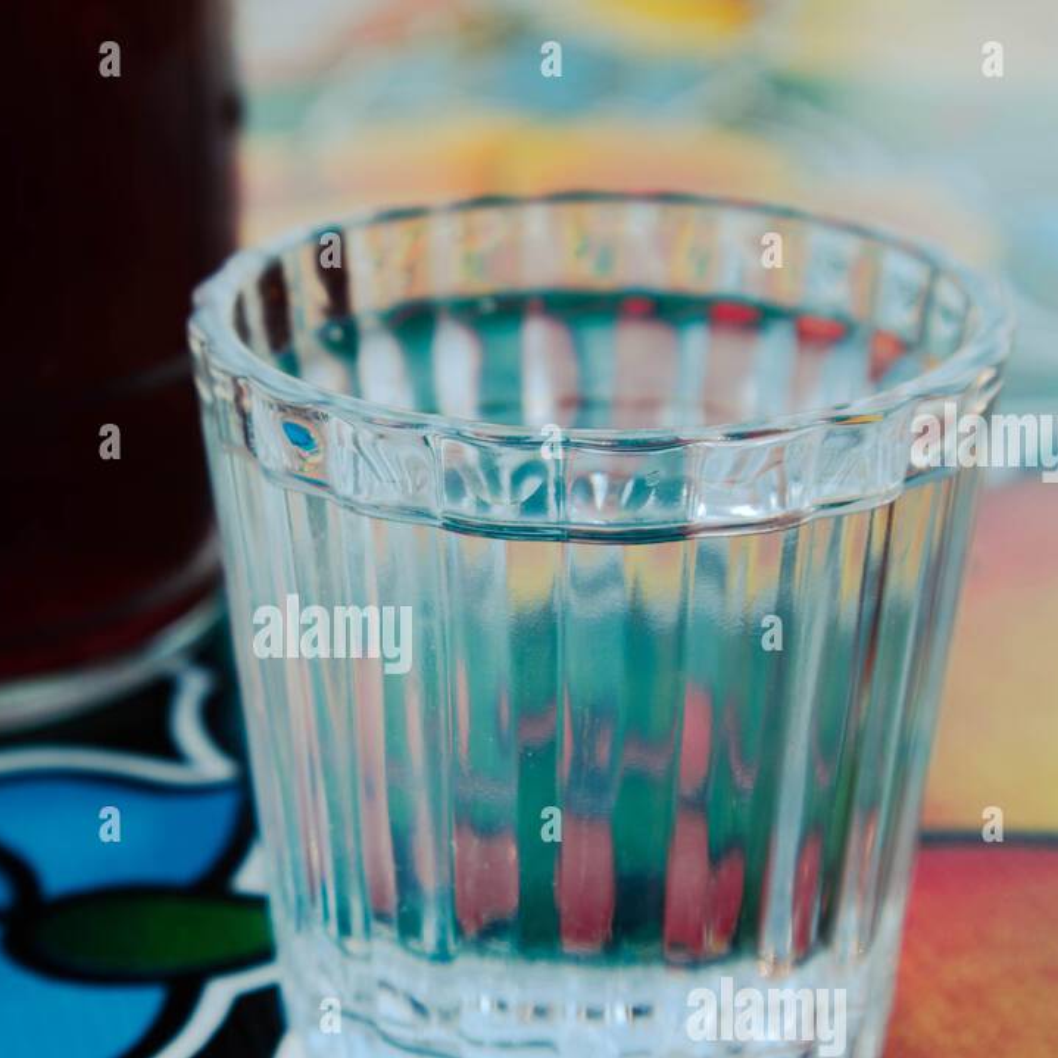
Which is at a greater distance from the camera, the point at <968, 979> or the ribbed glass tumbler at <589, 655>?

The point at <968, 979>.

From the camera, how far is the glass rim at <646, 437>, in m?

0.206 m.

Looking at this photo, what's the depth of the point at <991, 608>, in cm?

31.0 cm.

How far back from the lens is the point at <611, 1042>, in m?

0.224 m.

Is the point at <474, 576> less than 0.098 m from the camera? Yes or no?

No.

